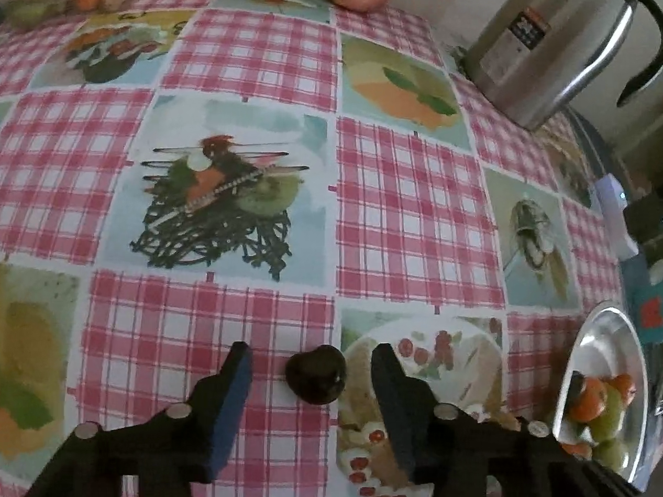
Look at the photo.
The dark plum is how far from the camera, in millimetres? Answer in JSON.
=> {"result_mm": 128}
Tell me the width of the dark plum in the real world. Use millimetres. Answer in JSON.
=> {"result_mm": 26}
